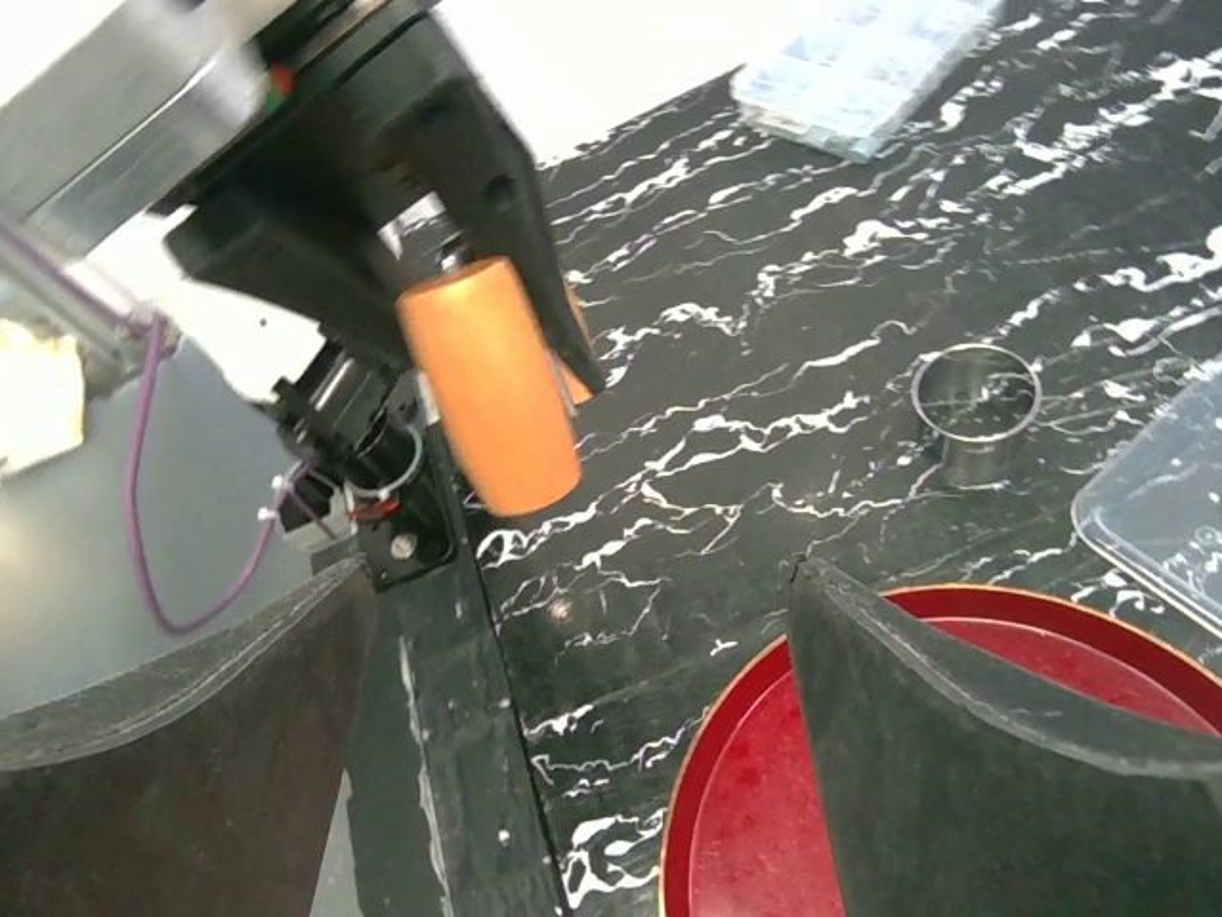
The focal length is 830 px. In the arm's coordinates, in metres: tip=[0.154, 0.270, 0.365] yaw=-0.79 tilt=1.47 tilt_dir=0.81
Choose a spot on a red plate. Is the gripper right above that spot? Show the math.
Red plate: at (747, 864)
Spot straight below the gripper: (770, 856)
Gap right in the picture ≈ -0.013 m
Gap up in the picture ≈ -0.003 m
Picture right, in the arm's axes = (cos(yaw), sin(yaw)) = (cos(-0.79), sin(-0.79)) = (0.704, -0.710)
Picture up, in the arm's axes = (-sin(yaw), cos(yaw)) = (0.710, 0.704)
Move = gap right × picture right + gap up × picture up = -0.013 × (0.704, -0.710) + (-0.003) × (0.710, 0.704) = (-0.011, 0.007) m
Goal = tip + move = (0.154, 0.270) + (-0.011, 0.007) = (0.143, 0.277) m
Length of the move = √((-0.011)² + 0.007²) = 0.013 m
Lined up (within 0.02 m)? 0.013 < 0.02, so yes
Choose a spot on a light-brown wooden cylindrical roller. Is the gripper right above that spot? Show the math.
Light-brown wooden cylindrical roller: at (484, 358)
Spot straight below the gripper: (770, 856)
Gap right in the picture ≈ -0.018 m
Gap up in the picture ≈ 0.060 m
Picture right, in the arm's axes = (cos(yaw), sin(yaw)) = (cos(-0.79), sin(-0.79)) = (0.704, -0.710)
Picture up, in the arm's axes = (-sin(yaw), cos(yaw)) = (0.710, 0.704)
Move = gap right × picture right + gap up × picture up = -0.018 × (0.704, -0.710) + 0.060 × (0.710, 0.704) = (0.030, 0.055) m
Goal = tip + move = (0.154, 0.270) + (0.030, 0.055) = (0.184, 0.325) m
Length of the move = √(0.030² + 0.055²) = 0.063 m
Lined up (within 0.02 m)? 0.063 ≥ 0.02, so no
